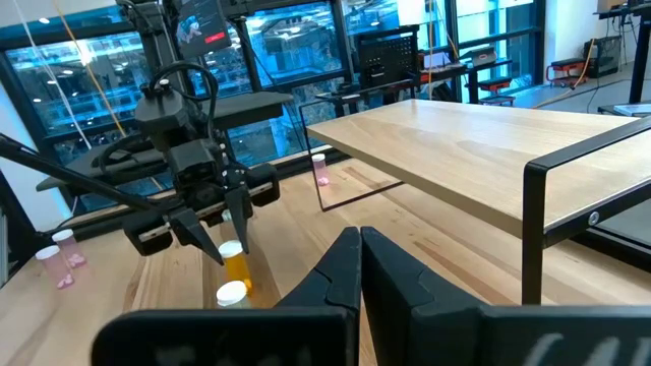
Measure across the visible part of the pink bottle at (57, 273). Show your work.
Actual size ≈ 6.5 cm
Edges: (45, 248), (65, 288)
Size in pixels = √((65 − 45)² + (288 − 248)²) = 45 px
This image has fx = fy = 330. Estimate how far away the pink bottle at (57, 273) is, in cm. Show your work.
Distance = focal length × actual size ÷ size in pixels = 330 × 6.5 ÷ 45 = 47.7 cm
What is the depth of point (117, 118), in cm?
289.3
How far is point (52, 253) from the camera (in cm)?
46.8
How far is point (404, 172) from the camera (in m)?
0.26
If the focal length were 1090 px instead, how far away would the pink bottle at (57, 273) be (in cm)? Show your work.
Distance = focal length × actual size ÷ size in pixels = 1090 × 6.5 ÷ 45 = 157.4 cm
